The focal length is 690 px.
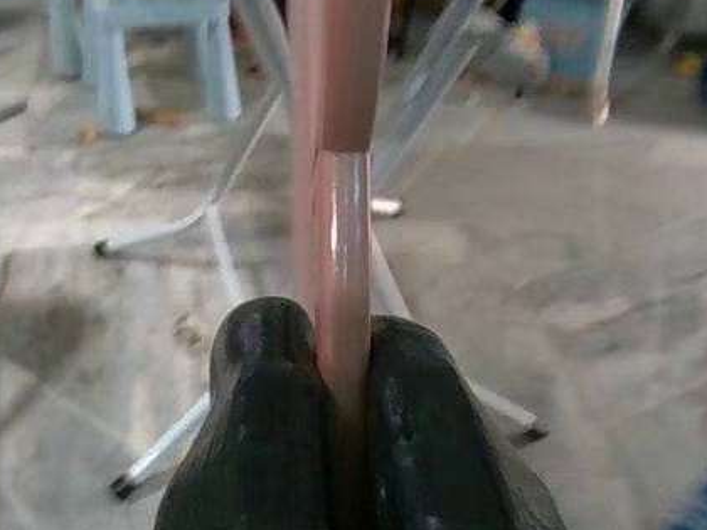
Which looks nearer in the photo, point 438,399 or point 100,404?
point 438,399

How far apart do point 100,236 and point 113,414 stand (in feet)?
1.40

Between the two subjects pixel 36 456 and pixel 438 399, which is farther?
pixel 36 456

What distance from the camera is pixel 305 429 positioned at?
0.07m

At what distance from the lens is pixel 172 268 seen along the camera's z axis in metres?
1.22

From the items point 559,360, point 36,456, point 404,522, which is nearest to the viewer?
point 404,522

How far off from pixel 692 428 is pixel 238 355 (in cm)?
115.8

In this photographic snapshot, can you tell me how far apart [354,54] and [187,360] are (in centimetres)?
103.1

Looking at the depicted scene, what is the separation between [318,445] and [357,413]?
12 mm

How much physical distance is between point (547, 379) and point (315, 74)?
1.11 m

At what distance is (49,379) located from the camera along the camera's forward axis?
992 mm

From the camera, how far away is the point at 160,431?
3.115ft

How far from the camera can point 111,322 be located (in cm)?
109.6

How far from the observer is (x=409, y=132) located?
74.4cm

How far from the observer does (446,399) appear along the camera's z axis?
0.232 feet

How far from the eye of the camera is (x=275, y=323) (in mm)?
85

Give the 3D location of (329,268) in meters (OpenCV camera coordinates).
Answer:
(-0.003, 0.000, 0.080)

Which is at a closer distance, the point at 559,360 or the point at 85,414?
the point at 85,414

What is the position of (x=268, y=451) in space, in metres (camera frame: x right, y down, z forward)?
(-0.008, 0.018, 0.063)

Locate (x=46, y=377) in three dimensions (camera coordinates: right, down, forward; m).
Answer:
(-0.470, 0.173, 0.994)

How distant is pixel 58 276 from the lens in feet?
3.81

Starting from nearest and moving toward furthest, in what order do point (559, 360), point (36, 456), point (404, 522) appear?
point (404, 522) → point (36, 456) → point (559, 360)

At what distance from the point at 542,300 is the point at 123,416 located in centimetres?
76.1
